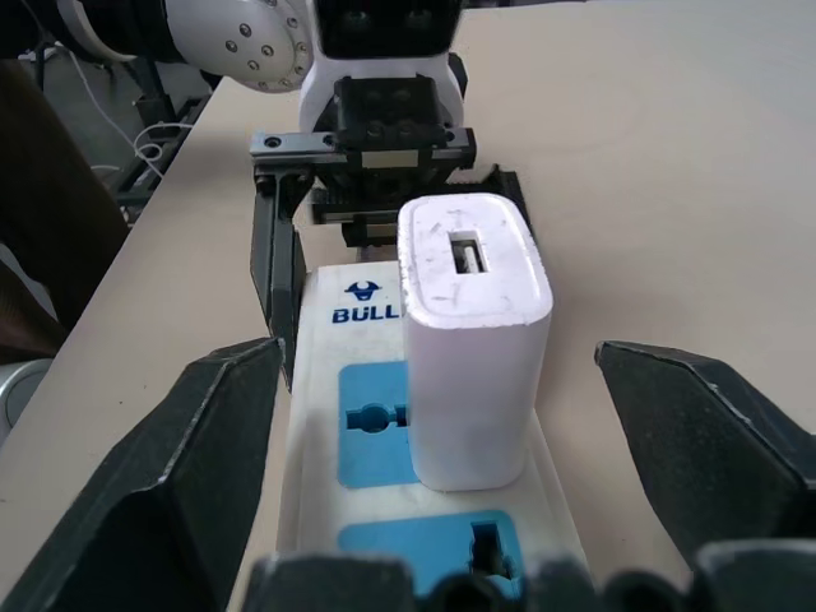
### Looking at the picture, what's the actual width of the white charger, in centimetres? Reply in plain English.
It measures about 2.2 cm.

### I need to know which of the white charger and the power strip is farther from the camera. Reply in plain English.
The power strip sits farther back.

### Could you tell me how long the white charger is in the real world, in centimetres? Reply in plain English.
That's around 5.7 cm.

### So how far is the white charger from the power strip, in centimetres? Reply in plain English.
Somewhere around 4.2 cm.

